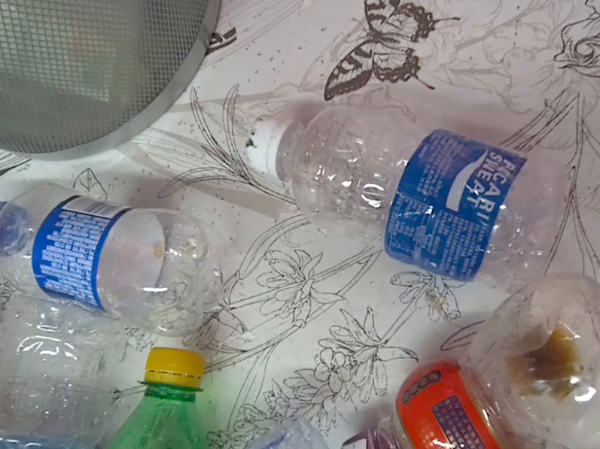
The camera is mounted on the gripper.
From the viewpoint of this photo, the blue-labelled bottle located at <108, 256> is 0.258 m away.
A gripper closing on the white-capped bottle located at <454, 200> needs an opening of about 0.059 m.
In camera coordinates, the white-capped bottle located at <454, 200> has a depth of 0.229 m.
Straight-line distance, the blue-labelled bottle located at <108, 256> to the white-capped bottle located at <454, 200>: 0.173 m.
